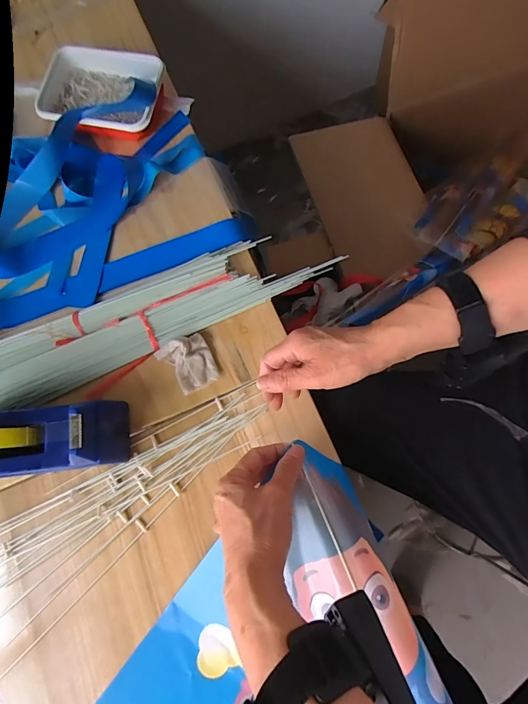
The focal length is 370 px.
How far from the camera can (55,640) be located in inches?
15.88

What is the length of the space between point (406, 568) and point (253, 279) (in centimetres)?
75.8

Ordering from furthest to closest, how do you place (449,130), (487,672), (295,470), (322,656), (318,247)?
(449,130) → (487,672) → (318,247) → (295,470) → (322,656)

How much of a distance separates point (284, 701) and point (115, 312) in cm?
40.2

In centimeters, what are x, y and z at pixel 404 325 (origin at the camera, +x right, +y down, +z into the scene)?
(11.5, -2.2, 30.5)

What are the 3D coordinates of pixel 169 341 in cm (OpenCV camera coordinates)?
(-11.3, -1.2, 44.8)

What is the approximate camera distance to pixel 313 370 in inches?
12.84

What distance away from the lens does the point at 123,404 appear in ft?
1.443

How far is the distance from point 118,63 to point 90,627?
71.5 cm

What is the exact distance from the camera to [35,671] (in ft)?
1.300

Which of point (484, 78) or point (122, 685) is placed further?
point (484, 78)

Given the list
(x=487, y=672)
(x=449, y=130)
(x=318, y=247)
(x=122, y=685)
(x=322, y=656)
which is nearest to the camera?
(x=322, y=656)

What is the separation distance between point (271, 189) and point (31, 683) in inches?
43.07

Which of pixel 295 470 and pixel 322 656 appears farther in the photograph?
pixel 295 470

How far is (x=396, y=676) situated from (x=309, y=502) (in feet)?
0.455

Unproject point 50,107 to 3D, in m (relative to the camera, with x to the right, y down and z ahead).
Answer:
(-0.300, -0.342, 0.526)

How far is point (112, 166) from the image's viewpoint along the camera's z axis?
0.491 m

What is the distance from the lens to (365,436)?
0.445 meters

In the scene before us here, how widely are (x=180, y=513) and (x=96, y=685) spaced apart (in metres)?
0.188

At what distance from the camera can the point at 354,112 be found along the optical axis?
3.674ft

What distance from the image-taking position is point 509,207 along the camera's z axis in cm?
74.6

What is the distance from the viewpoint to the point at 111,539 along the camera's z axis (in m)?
0.422

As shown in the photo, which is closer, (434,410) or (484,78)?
(434,410)
